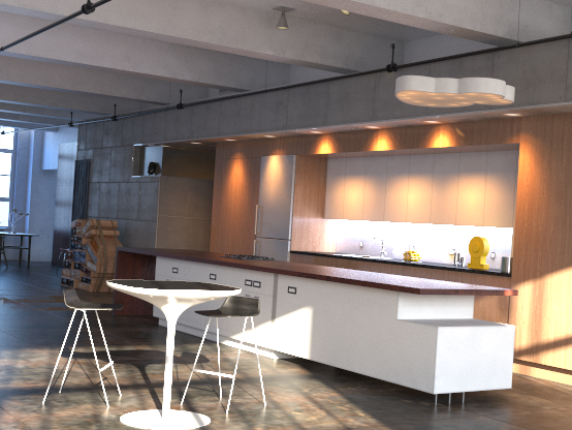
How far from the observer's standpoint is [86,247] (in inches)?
670

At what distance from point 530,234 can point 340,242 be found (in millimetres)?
4642

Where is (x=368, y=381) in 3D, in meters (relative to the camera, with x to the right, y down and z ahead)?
(0.77, 1.55, 8.47)

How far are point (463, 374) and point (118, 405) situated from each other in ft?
9.19

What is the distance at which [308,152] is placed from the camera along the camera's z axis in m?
13.1

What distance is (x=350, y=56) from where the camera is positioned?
11818 millimetres

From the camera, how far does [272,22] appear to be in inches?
441

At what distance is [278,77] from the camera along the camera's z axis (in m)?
14.6

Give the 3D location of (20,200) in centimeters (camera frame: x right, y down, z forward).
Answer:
(-724, -40, 2568)

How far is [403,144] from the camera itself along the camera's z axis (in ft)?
37.0

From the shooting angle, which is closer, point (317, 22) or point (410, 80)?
point (410, 80)

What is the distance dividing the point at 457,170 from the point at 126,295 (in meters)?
5.06

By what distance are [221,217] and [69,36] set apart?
393cm

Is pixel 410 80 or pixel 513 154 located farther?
pixel 513 154

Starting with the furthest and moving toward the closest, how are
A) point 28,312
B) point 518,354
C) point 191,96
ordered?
1. point 191,96
2. point 28,312
3. point 518,354

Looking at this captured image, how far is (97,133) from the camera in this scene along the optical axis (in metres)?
19.0

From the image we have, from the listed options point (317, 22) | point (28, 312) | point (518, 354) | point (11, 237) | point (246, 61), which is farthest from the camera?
point (11, 237)

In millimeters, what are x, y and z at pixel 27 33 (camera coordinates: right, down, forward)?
(-3441, -2418, 12582)

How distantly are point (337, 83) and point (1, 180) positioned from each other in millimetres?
16145

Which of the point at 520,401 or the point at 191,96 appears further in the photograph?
the point at 191,96

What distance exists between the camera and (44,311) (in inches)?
513

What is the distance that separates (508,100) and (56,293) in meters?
10.2

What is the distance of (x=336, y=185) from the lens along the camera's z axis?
13.4 meters
